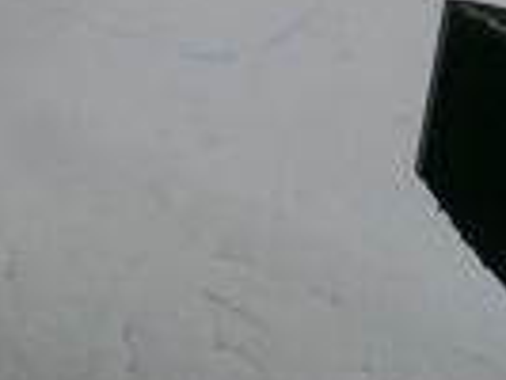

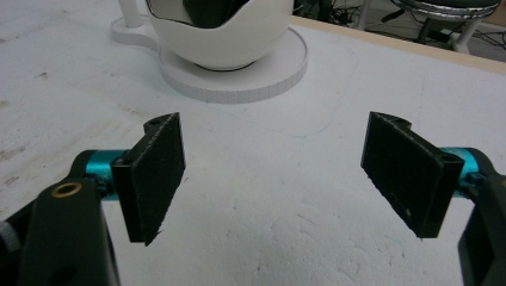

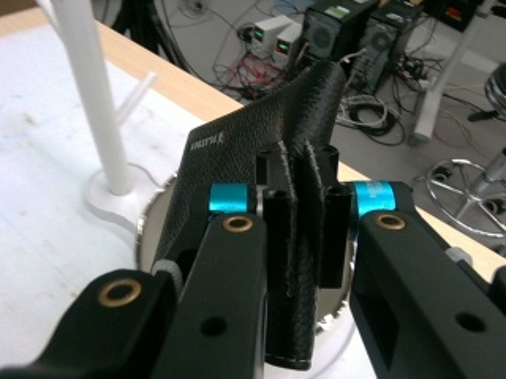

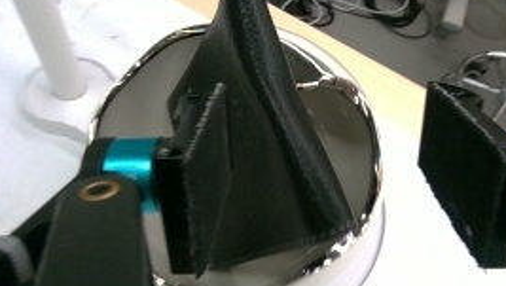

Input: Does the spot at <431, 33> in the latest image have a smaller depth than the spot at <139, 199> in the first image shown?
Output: no
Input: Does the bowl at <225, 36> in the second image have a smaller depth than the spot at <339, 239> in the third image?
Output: no
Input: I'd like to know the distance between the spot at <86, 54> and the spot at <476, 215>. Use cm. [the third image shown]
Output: 127.9
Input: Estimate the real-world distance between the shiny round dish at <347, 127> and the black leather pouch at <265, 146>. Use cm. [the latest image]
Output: 5.2
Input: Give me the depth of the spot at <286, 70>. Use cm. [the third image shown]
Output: 150.9
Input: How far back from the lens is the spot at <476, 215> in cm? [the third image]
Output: 113.6
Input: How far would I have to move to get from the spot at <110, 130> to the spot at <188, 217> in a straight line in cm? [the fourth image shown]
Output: 12.9
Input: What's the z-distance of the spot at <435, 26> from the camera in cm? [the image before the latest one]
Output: 215.2
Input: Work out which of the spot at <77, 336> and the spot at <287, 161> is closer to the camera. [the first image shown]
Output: spot at <77, 336>
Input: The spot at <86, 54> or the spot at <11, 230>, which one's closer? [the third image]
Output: spot at <86, 54>
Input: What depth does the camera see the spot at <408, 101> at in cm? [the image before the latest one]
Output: 160.0
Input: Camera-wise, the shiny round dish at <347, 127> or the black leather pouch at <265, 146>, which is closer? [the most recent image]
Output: black leather pouch
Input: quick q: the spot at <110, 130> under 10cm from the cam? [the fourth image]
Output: no
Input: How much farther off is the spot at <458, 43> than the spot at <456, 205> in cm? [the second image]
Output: 128.1
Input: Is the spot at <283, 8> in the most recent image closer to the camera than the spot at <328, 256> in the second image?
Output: no
